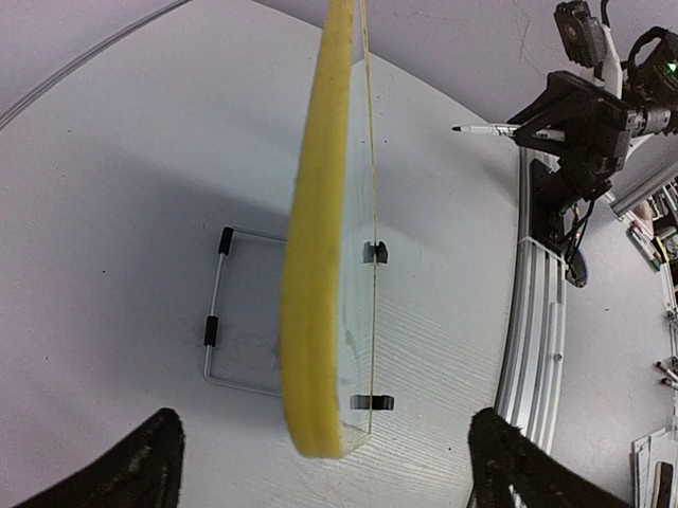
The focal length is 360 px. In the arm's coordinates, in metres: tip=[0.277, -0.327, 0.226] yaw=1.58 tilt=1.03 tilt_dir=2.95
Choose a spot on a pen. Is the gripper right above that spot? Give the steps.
Pen: at (485, 129)
Spot straight below the gripper: (251, 438)
Gap right in the picture ≈ 0.137 m
Gap up in the picture ≈ 0.210 m
Picture right, in the arm's axes = (cos(yaw), sin(yaw)) = (cos(1.58), sin(1.58)) = (-0.009, 1.000)
Picture up, in the arm's axes = (-sin(yaw), cos(yaw)) = (-1.000, -0.009)
Move = gap right · picture right + gap up · picture up = 0.137 · (-0.009, 1.000) + 0.210 · (-1.000, -0.009) = (-0.211, 0.135) m
New position = tip + move = (0.277, -0.327) + (-0.211, 0.135) = (0.066, -0.192) m
Length of the move = √((-0.211)² + 0.135²) = 0.250 m
Lined up (within 0.02 m)? 0.250 ≥ 0.02, so no
